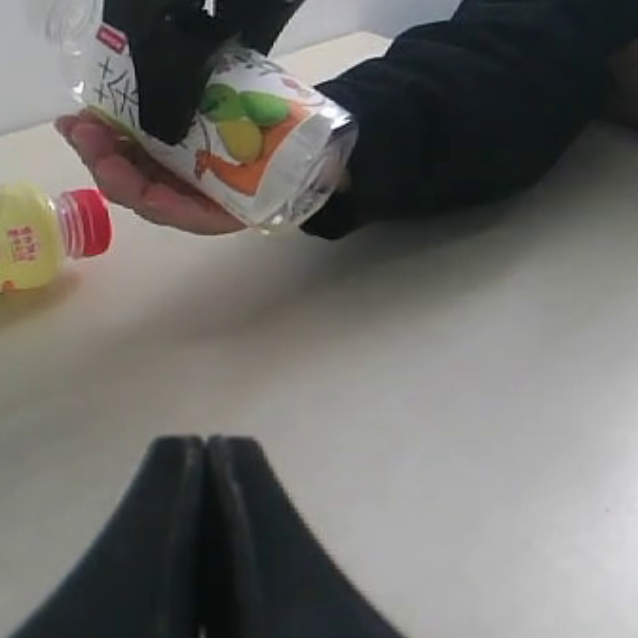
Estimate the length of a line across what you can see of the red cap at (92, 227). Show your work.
Real size ≈ 3.9 cm
Edges: (83, 190), (100, 254)
Size in pixels = √((100 − 83)² + (254 − 190)²) = 66 px
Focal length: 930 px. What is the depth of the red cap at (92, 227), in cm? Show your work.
Depth = focal length × real size ÷ size in pixels = 930 × 3.9 ÷ 66 = 55.0 cm
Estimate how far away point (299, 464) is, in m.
0.433
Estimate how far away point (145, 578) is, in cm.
8.2
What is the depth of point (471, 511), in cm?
41.2
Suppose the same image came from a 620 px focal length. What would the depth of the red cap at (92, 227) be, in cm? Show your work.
Depth = focal length × real size ÷ size in pixels = 620 × 3.9 ÷ 66 = 36.6 cm
